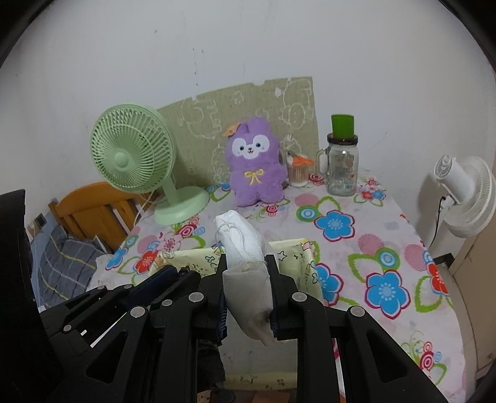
Please compare the purple plush @ (252, 150) and the green lid @ (343, 123) and say which is nearer to the camera.
Answer: the green lid
Please compute the straight-line distance between the green lid @ (343, 123) and the purple plush @ (252, 150). Measure in centimeters.
Answer: 22 centimetres
Judging by the image, how wide do you think the purple plush @ (252, 150) is (centimeters)?
Answer: 12 centimetres
